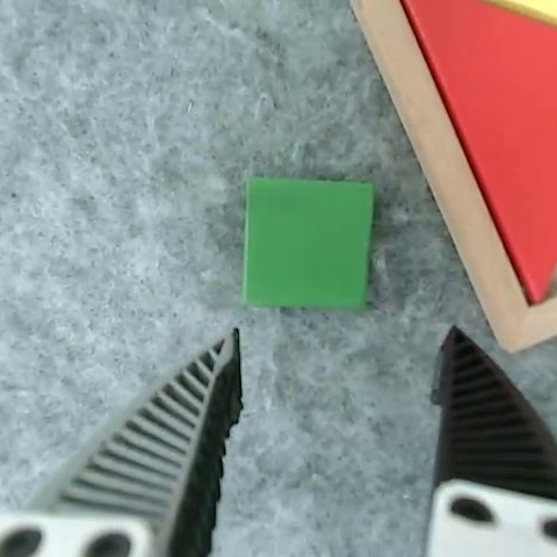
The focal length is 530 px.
distance the green square located at (309, 243) to the red triangle located at (521, 116)	61 mm.
breadth of the green square	32 mm.
the red triangle depth value	130 mm.
